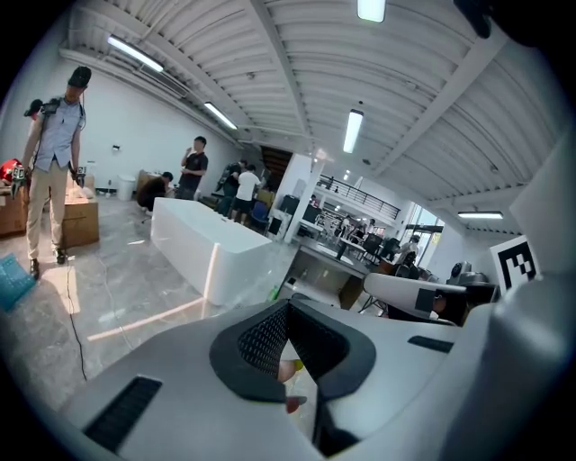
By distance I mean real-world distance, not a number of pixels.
- range pixel x=396, y=218 to pixel x=246, y=182: 4.91 meters
- more remote of pixel x=236, y=157 and pixel x=339, y=120: pixel x=236, y=157
- distance from camera to pixel x=246, y=182: 3.26 meters
- pixel x=244, y=244 distance from lens: 1.23 meters
- distance between pixel x=236, y=157 and pixel x=246, y=112: 2.60 meters
- pixel x=396, y=218 camera range: 3.92 meters
